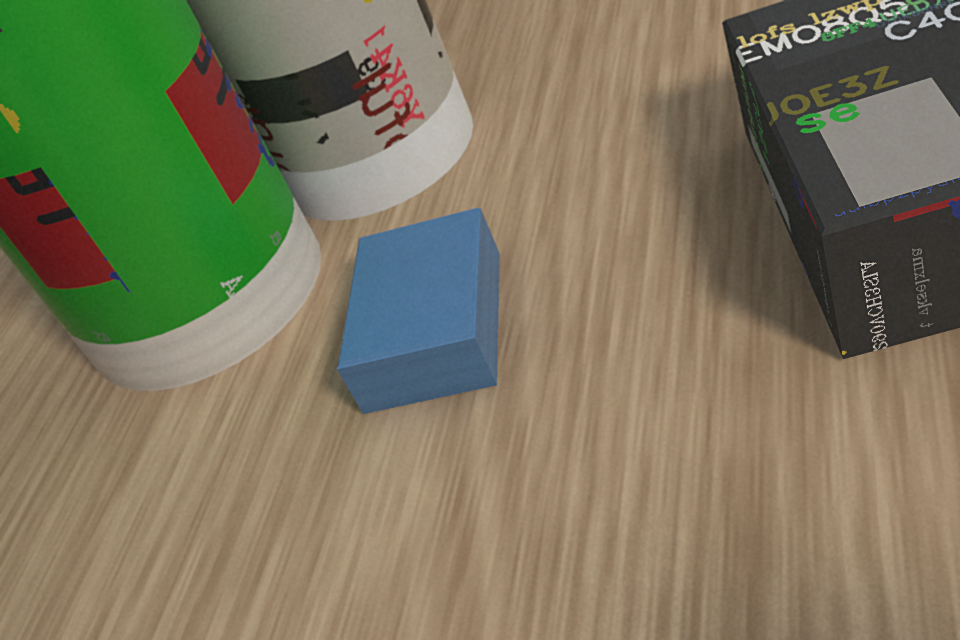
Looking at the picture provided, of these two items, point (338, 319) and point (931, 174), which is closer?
point (931, 174)

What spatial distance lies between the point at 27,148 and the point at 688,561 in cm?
13.7

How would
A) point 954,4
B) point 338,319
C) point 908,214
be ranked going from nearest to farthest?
point 908,214 < point 954,4 < point 338,319

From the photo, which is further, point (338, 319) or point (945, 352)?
point (338, 319)

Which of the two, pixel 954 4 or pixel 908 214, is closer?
pixel 908 214

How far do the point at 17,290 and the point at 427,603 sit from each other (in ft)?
0.566

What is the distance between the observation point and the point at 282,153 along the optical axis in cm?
26.7

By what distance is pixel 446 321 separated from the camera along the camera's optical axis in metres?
0.213

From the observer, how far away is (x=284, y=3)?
0.780 ft

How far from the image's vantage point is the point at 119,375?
25.2 cm

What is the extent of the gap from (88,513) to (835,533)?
144 millimetres

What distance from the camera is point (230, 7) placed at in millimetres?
239

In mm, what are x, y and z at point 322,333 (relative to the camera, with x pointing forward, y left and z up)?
(247, 34, -3)

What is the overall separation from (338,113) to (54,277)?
7.0 centimetres

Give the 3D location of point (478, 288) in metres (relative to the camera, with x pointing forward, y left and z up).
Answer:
(0.219, 0.000, 0.006)

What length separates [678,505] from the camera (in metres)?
0.184

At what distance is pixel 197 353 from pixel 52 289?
0.105ft

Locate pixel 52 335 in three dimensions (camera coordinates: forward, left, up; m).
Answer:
(0.282, 0.105, -0.004)

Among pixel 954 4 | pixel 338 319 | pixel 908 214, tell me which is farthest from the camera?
pixel 338 319

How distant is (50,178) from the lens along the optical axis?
0.213 metres

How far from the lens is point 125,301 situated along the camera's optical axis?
0.233 metres

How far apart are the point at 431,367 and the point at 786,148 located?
0.244ft

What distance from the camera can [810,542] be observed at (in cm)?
17.1
